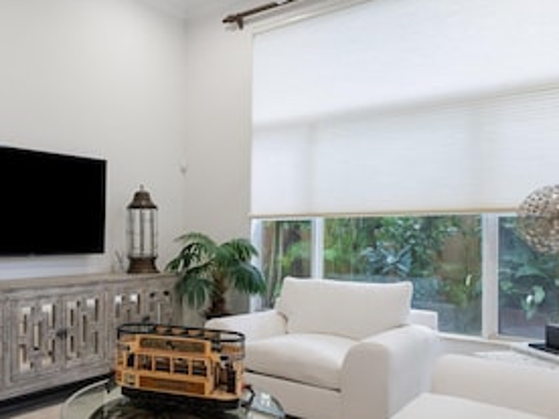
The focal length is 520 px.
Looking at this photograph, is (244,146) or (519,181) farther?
(244,146)

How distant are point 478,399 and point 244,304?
2.63 m

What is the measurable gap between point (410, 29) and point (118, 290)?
9.09ft

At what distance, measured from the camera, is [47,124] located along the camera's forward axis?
145 inches

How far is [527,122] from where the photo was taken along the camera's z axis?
3607 mm

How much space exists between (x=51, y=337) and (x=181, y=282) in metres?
1.19

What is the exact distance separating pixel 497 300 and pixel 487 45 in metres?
1.65

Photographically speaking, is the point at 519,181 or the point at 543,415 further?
the point at 519,181

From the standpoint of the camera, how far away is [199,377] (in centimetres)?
183

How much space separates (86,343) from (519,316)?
9.36ft

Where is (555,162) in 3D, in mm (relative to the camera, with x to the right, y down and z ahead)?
(1592, -250, 3506)

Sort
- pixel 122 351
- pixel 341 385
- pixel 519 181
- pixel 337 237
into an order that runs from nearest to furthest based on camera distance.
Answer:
pixel 122 351, pixel 341 385, pixel 519 181, pixel 337 237

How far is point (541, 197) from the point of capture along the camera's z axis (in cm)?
314

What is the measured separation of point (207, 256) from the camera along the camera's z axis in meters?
4.42

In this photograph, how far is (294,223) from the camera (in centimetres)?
448

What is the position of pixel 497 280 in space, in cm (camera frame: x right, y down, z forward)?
(137, 49, 369)

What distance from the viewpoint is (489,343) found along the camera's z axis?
3639 millimetres

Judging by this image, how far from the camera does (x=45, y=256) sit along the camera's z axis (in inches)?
141

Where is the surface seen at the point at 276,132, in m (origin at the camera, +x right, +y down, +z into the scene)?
(-0.08, -0.62, 4.51)

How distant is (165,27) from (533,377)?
4042mm

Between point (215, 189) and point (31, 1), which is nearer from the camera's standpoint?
point (31, 1)

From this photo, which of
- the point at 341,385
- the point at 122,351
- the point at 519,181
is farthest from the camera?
the point at 519,181

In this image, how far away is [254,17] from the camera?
15.1 ft
